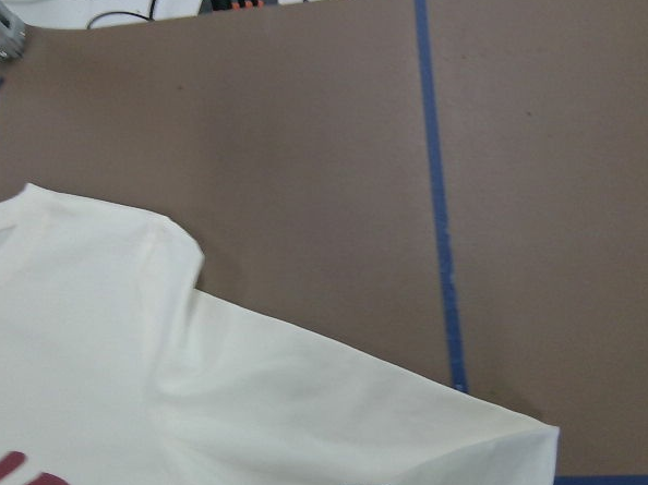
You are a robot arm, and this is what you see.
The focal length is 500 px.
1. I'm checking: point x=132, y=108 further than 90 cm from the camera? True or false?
false
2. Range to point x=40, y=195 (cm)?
42.9
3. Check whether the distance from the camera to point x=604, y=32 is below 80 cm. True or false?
true
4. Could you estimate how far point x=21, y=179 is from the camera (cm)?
44.2
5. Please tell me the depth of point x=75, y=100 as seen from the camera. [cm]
46.0
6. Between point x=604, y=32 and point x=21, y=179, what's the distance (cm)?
50.7
